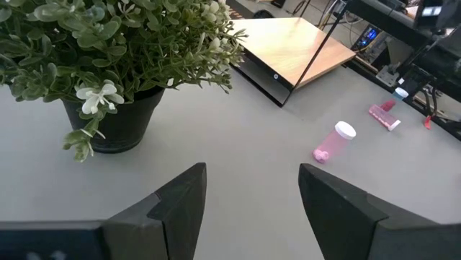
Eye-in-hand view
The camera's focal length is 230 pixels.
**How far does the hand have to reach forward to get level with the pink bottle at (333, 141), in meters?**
0.189 m forward.

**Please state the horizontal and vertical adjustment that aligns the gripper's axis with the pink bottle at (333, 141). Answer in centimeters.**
To line the gripper up with the pink bottle at (333, 141) in its own frame, it should move 12.3 cm right and 6.2 cm down.

